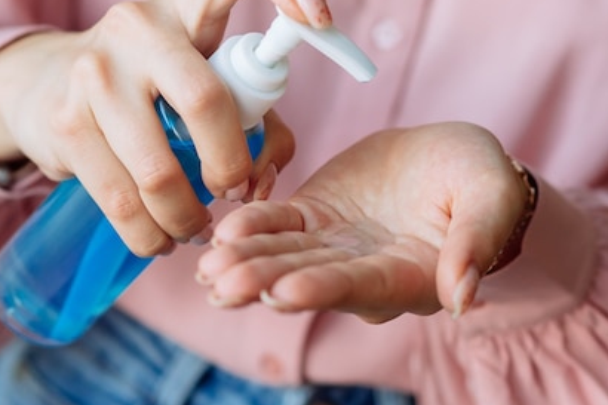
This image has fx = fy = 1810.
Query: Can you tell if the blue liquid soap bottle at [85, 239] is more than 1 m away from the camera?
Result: no
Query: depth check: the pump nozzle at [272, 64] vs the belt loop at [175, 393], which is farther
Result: The belt loop.
